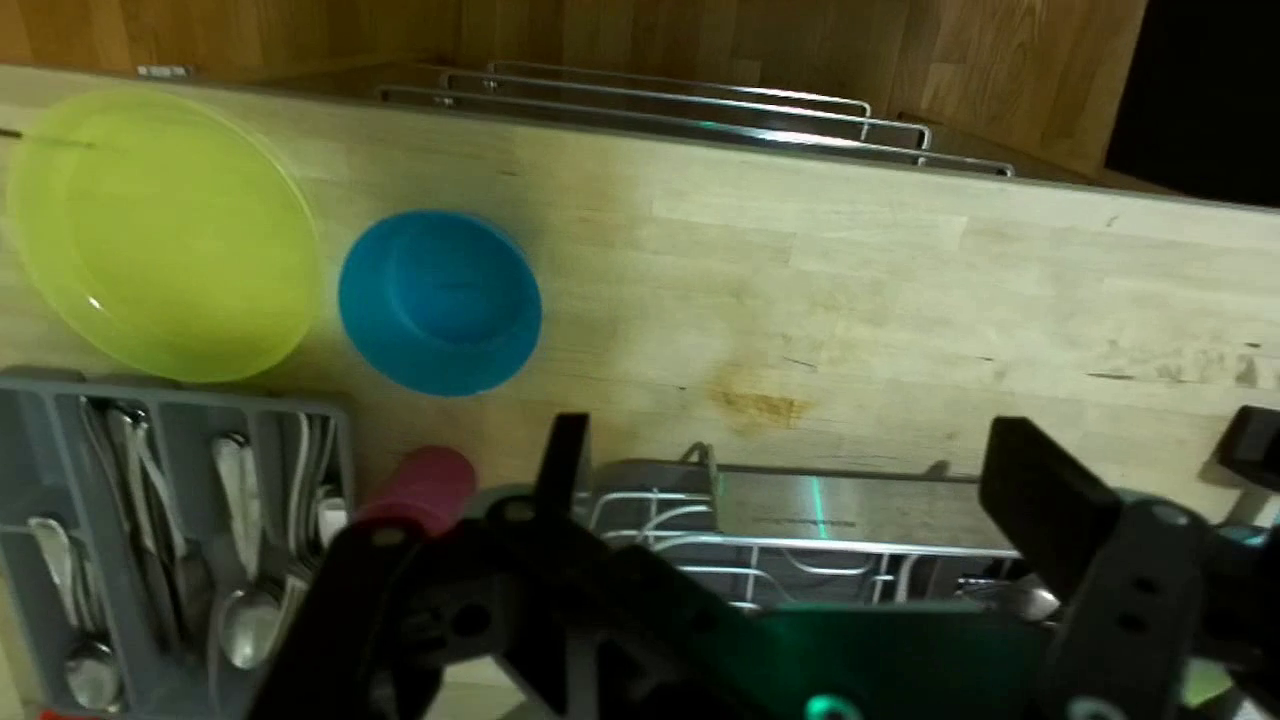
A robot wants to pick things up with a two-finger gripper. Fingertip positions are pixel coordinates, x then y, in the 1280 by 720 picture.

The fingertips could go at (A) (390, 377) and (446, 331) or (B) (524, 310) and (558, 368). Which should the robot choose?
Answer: A

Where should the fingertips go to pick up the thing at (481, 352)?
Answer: [[350, 227], [402, 264]]

